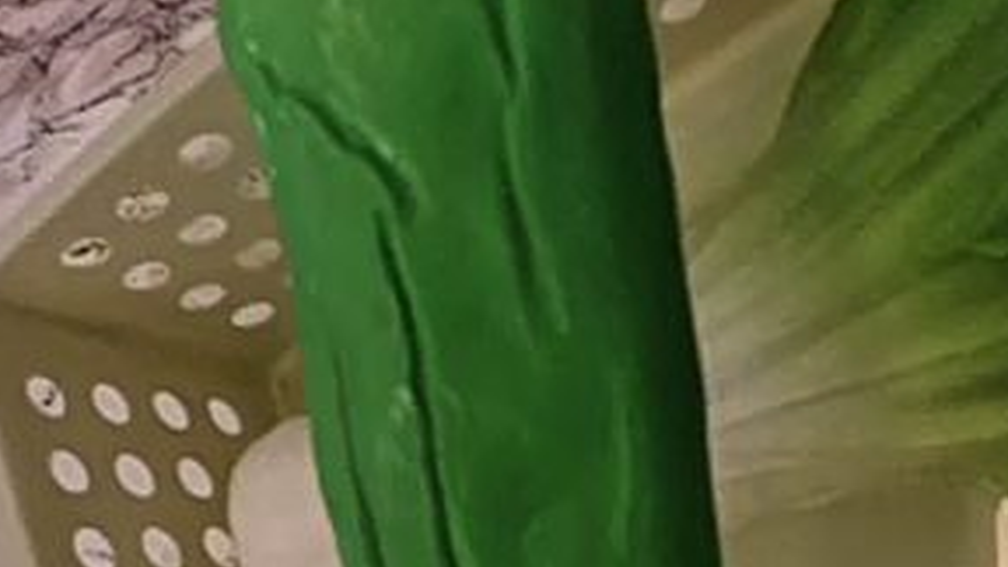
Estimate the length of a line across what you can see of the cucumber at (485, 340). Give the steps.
Real size ≈ 2.5 cm
Endpoints: (309, 373), (687, 303)
Size in pixels = √((687 − 309)² + (373 − 303)²) = 384 px
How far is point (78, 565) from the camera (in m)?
0.183
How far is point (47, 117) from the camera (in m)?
0.308
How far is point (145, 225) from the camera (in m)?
0.192
